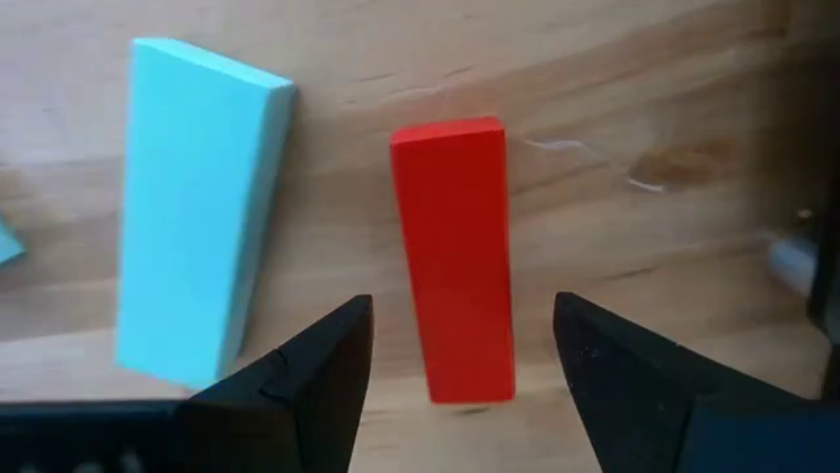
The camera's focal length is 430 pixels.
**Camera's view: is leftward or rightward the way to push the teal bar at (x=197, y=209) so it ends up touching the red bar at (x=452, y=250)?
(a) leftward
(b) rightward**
(b) rightward

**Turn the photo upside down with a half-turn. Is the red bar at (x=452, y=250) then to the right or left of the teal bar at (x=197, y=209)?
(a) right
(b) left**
(b) left

